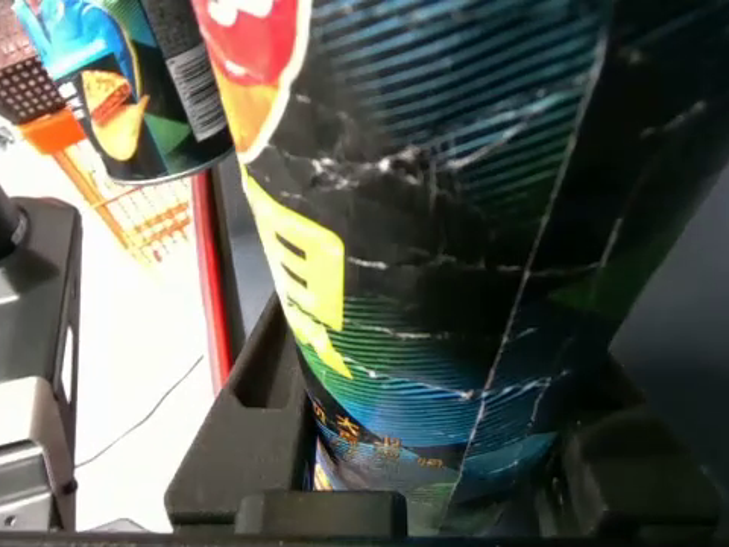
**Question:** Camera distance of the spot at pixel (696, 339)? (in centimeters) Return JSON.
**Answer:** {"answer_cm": 19.3}

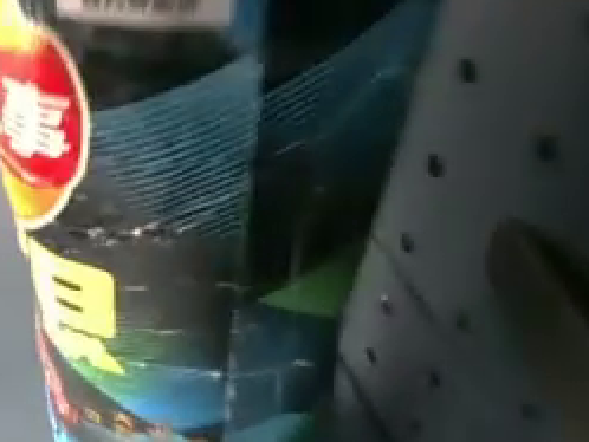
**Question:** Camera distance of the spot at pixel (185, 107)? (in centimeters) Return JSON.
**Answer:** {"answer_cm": 7.7}

